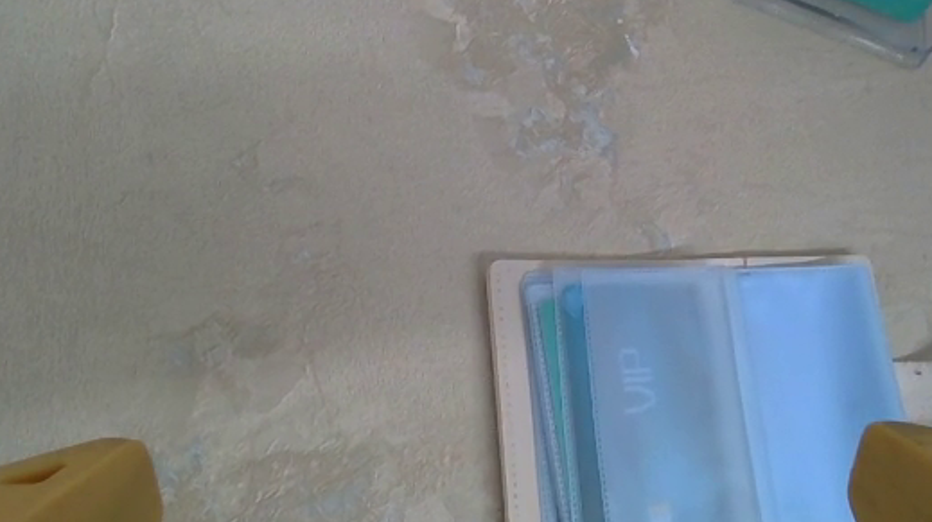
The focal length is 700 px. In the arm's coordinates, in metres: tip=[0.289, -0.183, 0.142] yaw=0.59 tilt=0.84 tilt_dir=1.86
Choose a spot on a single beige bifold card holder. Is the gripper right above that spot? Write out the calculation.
Single beige bifold card holder: pixel (803, 399)
Going straight down, the gripper lands at: (360, 451)
Offset right in the image ≈ 0.152 m
Offset up in the image ≈ 0.019 m
Image right, in the arm's axes = (cos(yaw), sin(yaw)) = (cos(0.59), sin(0.59)) = (0.831, 0.556)
Image up, in the arm's axes = (-sin(yaw), cos(yaw)) = (-0.556, 0.831)
Move = offset right × image right + offset up × image up = 0.152 × (0.831, 0.556) + 0.019 × (-0.556, 0.831) = (0.116, 0.100) m
Goal = tip + move = (0.289, -0.183) + (0.116, 0.100) = (0.405, -0.083) m
Distance to move = √(0.116² + 0.100²) = 0.153 m
Lined up (within 0.02 m)? 0.153 ≥ 0.02, so no
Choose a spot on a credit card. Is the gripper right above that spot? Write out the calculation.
Credit card: pixel (641, 399)
Going straight down, the gripper lands at: (360, 451)
Offset right in the image ≈ 0.087 m
Offset up in the image ≈ 0.017 m
Image right, in the arm's axes = (cos(yaw), sin(yaw)) = (cos(0.59), sin(0.59)) = (0.831, 0.556)
Image up, in the arm's axes = (-sin(yaw), cos(yaw)) = (-0.556, 0.831)
Move = offset right × image right + offset up × image up = 0.087 × (0.831, 0.556) + 0.017 × (-0.556, 0.831) = (0.063, 0.062) m
Goal = tip + move = (0.289, -0.183) + (0.063, 0.062) = (0.352, -0.121) m
Distance to move = √(0.063² + 0.062²) = 0.088 m
Lined up (within 0.02 m)? 0.088 ≥ 0.02, so no
